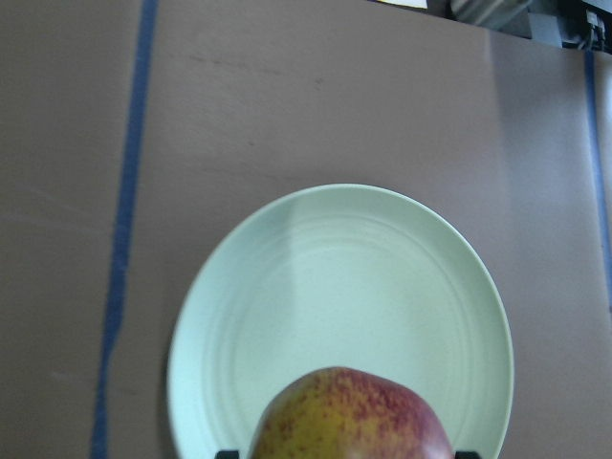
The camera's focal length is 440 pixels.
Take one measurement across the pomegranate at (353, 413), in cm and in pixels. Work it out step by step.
True span: about 6.1 cm
Edges: (264, 413), (434, 413)
Span in the image = 434 - 264 = 170 px
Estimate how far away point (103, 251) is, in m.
0.264
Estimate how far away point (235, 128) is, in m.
0.306
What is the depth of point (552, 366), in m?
0.353
